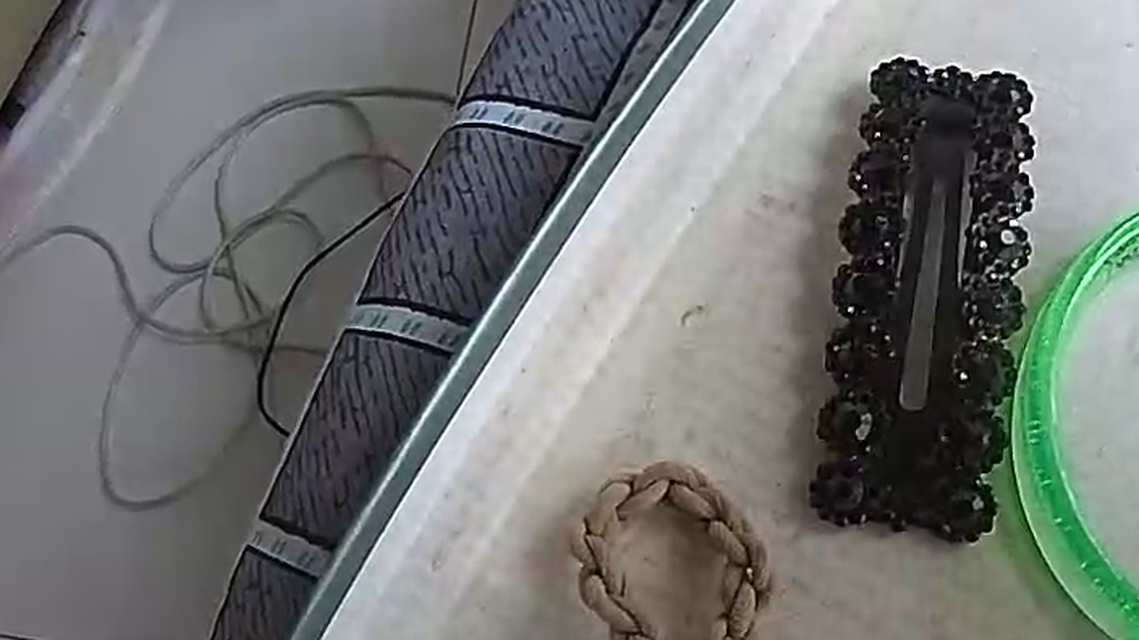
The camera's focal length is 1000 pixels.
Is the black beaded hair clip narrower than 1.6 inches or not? Yes
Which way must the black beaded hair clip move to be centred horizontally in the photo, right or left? left
